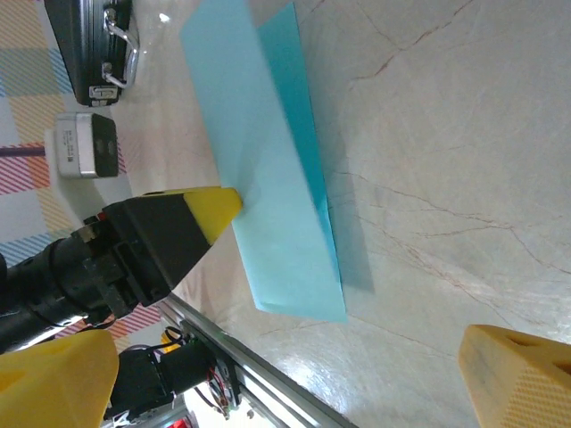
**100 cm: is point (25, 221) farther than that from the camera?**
No

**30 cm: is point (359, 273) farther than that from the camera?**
No

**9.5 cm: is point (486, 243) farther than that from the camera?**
Yes

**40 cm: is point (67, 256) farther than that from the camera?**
No

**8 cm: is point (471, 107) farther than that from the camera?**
Yes

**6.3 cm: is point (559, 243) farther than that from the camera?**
Yes

